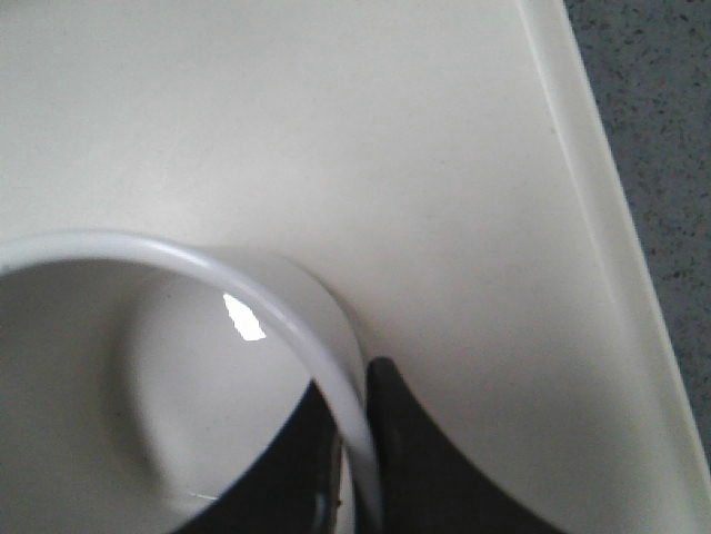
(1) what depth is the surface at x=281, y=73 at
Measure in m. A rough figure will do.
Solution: 0.18
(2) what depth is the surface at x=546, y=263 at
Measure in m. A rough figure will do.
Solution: 0.19
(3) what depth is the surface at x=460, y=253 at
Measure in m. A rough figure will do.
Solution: 0.19
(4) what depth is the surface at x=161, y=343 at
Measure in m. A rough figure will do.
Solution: 0.17
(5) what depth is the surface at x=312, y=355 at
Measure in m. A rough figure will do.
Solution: 0.09
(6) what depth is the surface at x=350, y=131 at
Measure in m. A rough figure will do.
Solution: 0.18
